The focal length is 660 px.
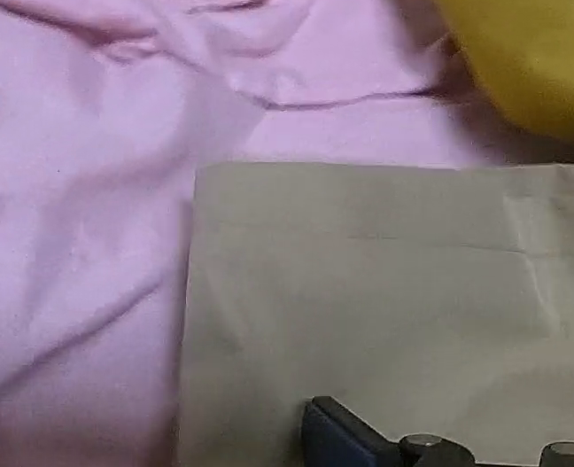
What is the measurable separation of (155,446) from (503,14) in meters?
0.220

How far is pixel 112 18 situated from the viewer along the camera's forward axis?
22.7 cm

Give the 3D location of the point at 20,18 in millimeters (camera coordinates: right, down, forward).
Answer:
(-90, -77, 209)

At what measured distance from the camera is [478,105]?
0.972 ft

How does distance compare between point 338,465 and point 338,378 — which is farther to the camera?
point 338,378

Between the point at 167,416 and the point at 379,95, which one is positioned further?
the point at 379,95

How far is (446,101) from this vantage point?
0.304 meters

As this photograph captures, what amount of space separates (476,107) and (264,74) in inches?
3.90

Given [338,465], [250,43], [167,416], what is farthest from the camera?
[250,43]

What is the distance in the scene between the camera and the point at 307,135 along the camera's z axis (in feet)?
0.881

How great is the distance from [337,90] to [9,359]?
206mm

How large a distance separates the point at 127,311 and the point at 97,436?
0.033 metres

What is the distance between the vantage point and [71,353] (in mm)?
144

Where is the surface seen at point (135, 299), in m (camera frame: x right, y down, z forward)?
(-0.038, 0.017, 0.164)

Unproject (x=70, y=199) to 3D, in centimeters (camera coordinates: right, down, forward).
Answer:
(-5.8, -0.9, 17.3)

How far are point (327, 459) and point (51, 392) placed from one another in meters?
0.062

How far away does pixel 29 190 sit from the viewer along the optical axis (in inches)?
6.52

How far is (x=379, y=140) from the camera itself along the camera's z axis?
27.5 cm

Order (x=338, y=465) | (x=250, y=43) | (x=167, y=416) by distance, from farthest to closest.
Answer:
(x=250, y=43)
(x=167, y=416)
(x=338, y=465)

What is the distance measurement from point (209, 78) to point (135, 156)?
0.207ft

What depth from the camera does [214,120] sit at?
23.9 centimetres

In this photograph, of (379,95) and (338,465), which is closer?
(338,465)

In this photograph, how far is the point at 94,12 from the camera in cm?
22.3
